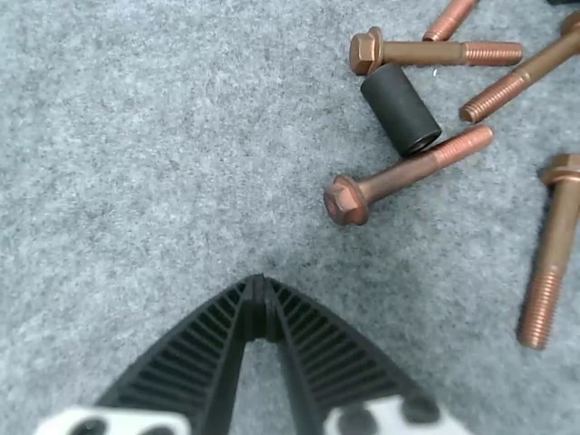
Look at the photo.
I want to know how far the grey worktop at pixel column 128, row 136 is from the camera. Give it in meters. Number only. 0.169
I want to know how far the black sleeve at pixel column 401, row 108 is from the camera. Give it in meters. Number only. 0.159
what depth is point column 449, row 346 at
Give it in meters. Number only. 0.150
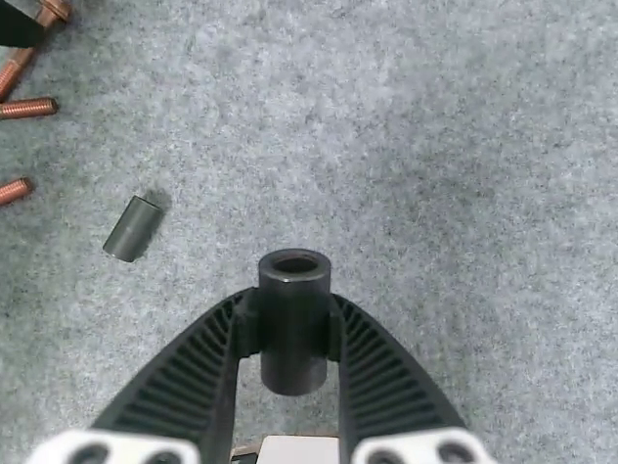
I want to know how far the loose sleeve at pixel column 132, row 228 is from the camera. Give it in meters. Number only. 0.243
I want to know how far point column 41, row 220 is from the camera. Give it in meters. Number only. 0.260
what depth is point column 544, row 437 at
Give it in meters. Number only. 0.242
